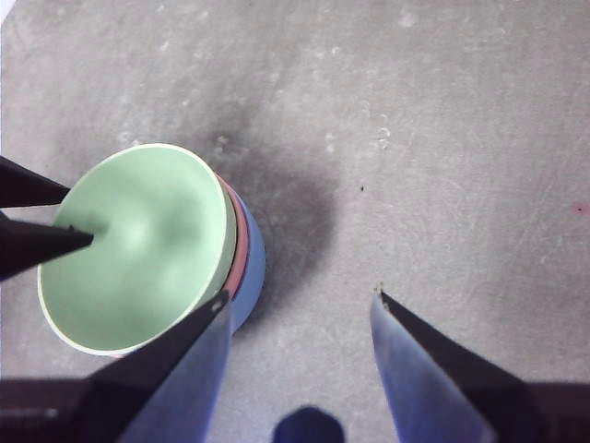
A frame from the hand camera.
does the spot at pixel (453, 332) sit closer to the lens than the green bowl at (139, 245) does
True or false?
true
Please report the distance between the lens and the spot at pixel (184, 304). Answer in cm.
34.9 centimeters
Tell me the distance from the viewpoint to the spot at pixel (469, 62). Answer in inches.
14.5 inches
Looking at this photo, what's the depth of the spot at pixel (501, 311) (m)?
0.284 meters
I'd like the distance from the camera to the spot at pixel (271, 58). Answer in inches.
18.2 inches
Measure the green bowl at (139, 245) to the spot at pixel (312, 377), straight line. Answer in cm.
18.2 centimeters
